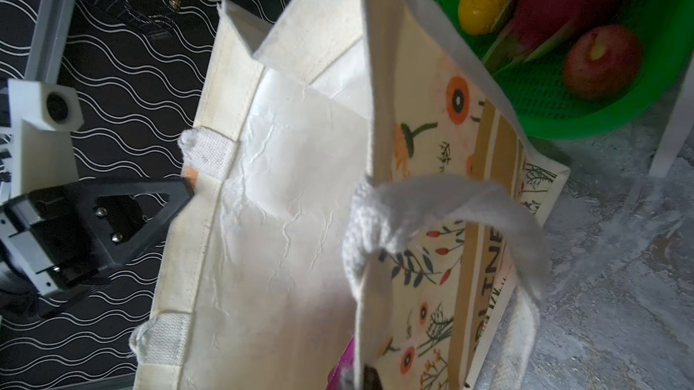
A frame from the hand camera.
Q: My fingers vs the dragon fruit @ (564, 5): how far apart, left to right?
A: right 0.20 m
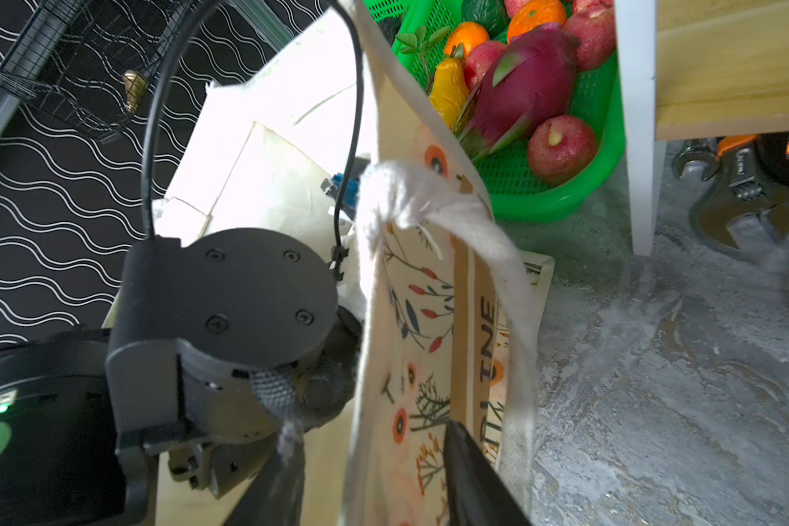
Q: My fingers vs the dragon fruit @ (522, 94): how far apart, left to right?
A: right 0.15 m
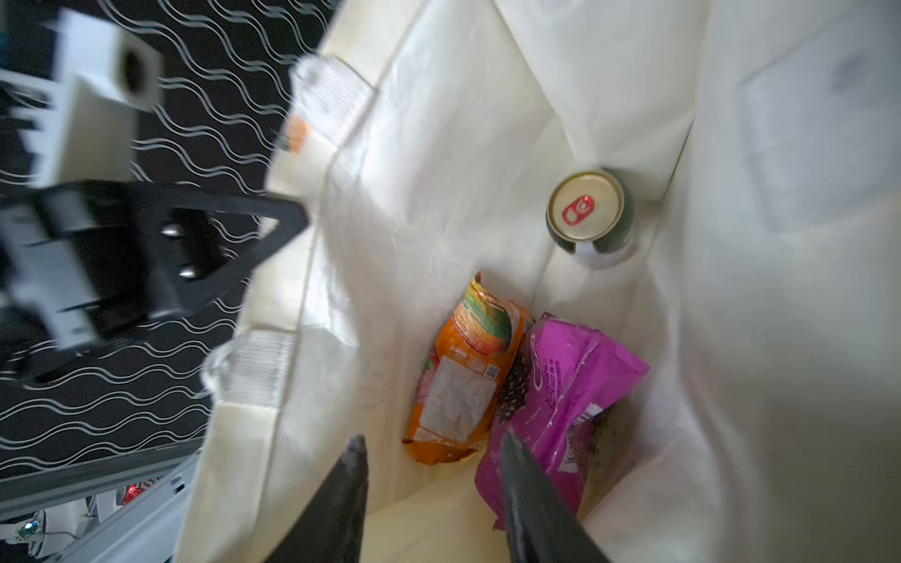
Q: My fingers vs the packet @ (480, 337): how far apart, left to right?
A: right 0.04 m
